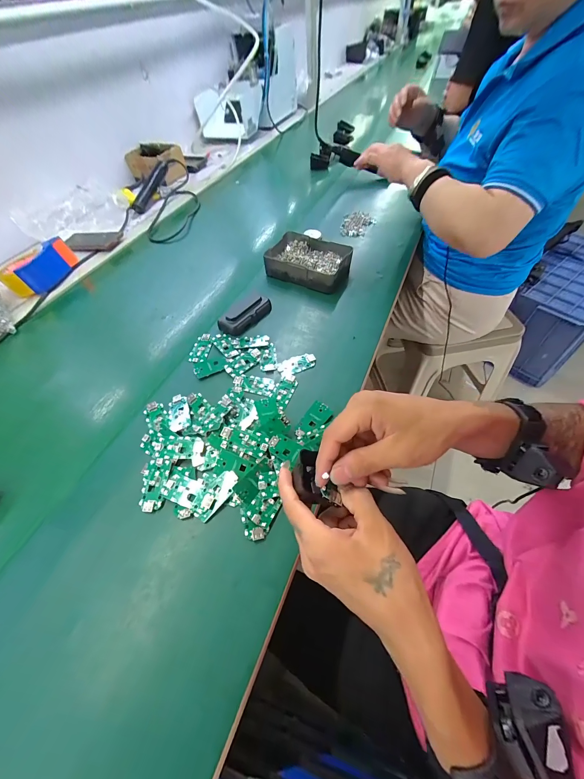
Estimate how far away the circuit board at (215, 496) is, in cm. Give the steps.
Edge pixels: (234, 471), (193, 516)
Physical span ≈ 7.4 cm
Span in the image = √((234 − 193)² + (516 − 471)²) = 61 px
Focal length ≈ 300 px
Distance from the camera = focal length × physical span ÷ span in the image = 300 × 7.4 ÷ 61 = 36.4 cm
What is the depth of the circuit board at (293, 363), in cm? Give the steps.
Edge pixels: (278, 372), (315, 356)
Physical span ≈ 6.6 cm
Span in the image = √((315 − 278)² + (372 − 356)²) = 40 px
Distance from the camera = focal length × physical span ÷ span in the image = 300 × 6.6 ÷ 40 = 49.5 cm
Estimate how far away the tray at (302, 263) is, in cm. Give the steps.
Edge pixels: (264, 253), (348, 276)
Physical span ≈ 18.5 cm
Span in the image = √((348 − 264)² + (276 − 253)²) = 87 px
Distance from the camera = focal length × physical span ÷ span in the image = 300 × 18.5 ÷ 87 = 63.8 cm
